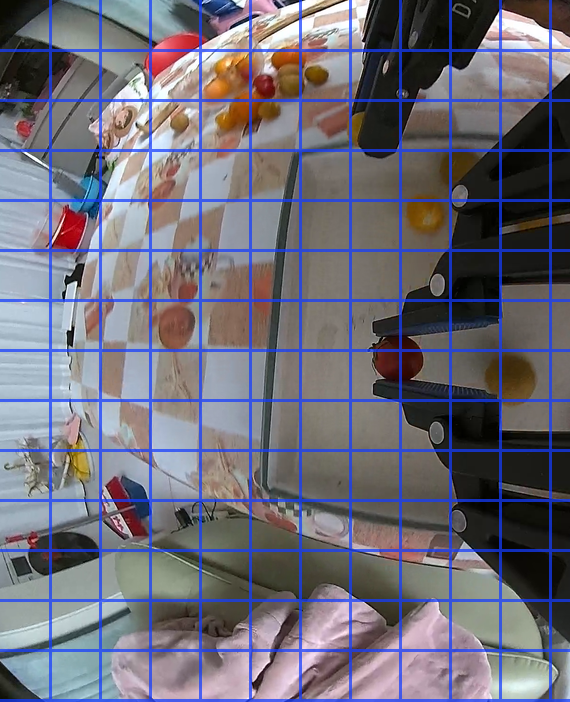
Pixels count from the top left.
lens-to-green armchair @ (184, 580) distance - 16.4 inches
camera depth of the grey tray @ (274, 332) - 6.1 inches
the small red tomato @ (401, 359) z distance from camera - 4.3 inches
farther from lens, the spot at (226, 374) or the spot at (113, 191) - the spot at (113, 191)
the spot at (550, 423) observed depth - 4.0 inches
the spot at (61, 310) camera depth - 65.5 inches
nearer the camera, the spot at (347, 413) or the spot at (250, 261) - the spot at (347, 413)
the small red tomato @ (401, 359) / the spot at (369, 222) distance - 3.9 inches
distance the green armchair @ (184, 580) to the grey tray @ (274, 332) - 22.4 inches
